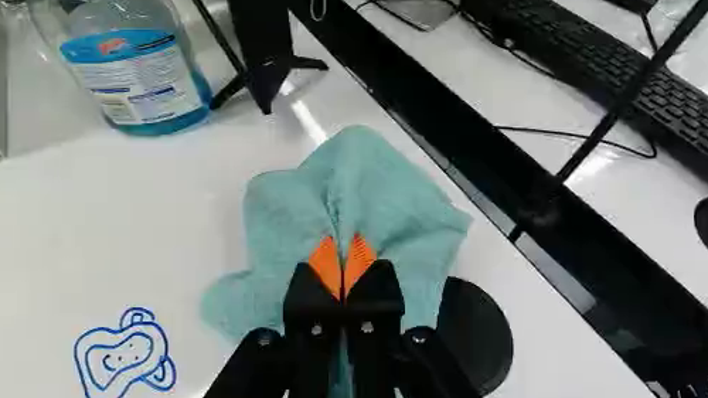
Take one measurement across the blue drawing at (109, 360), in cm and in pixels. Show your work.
Actual span ≈ 6.6 cm
Endpoints: (77, 370), (167, 344)
Apparent span = sqrt((167 - 77)^2 + (370 - 344)^2) = 94 px
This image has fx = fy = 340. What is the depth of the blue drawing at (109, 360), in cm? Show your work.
Depth = focal length * actual span / apparent span = 340 * 6.6 / 94 = 23.9 cm
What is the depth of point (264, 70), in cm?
30.8
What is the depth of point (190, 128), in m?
0.384
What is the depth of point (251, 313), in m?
0.187
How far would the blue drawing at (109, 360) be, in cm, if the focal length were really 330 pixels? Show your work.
Depth = focal length * actual span / apparent span = 330 * 6.6 / 94 = 23.2 cm
